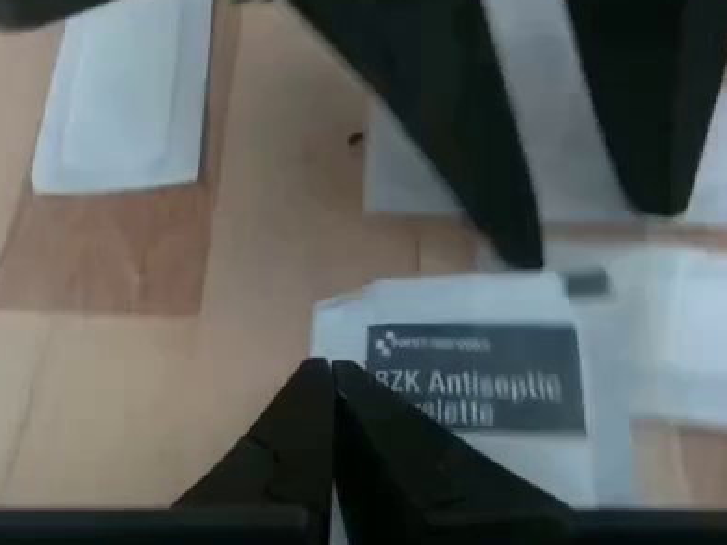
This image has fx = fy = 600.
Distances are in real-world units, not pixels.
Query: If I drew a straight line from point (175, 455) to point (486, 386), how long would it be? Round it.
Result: 6 cm
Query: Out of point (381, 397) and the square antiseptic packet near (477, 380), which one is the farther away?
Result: the square antiseptic packet near (477, 380)
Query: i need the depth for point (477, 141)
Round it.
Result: 10 cm
